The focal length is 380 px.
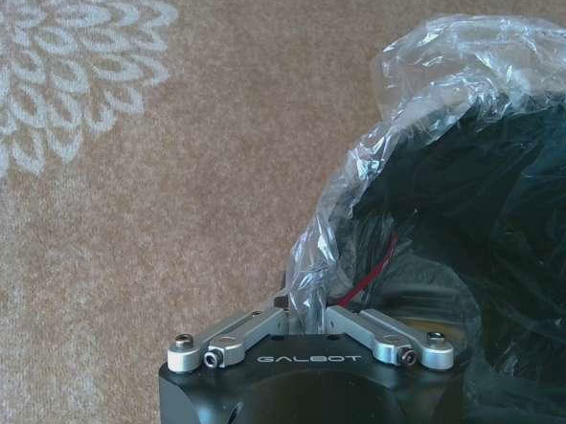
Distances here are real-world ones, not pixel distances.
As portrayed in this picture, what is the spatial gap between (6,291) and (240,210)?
0.861ft

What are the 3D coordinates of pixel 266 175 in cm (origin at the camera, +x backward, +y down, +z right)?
(-47.3, -4.5, -2.1)

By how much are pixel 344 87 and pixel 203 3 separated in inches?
9.03

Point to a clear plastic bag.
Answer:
(420, 125)

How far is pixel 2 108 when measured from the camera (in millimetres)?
434

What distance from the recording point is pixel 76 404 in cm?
37.0

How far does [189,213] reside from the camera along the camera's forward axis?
1.455ft

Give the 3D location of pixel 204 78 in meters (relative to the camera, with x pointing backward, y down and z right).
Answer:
(-0.493, -0.176, -0.103)

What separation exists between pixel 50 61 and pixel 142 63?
10.9 centimetres

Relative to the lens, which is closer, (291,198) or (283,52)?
(291,198)

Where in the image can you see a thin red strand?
(371, 273)

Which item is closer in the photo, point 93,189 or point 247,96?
point 93,189

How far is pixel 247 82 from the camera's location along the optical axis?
19.81 inches

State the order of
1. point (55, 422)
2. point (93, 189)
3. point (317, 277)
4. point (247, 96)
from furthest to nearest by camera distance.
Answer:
point (247, 96) → point (93, 189) → point (55, 422) → point (317, 277)

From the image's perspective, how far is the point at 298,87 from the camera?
0.515 metres

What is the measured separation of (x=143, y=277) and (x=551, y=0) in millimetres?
790

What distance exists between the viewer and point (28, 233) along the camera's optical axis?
40.4 centimetres

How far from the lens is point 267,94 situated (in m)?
0.504

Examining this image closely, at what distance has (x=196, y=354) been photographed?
0.427ft
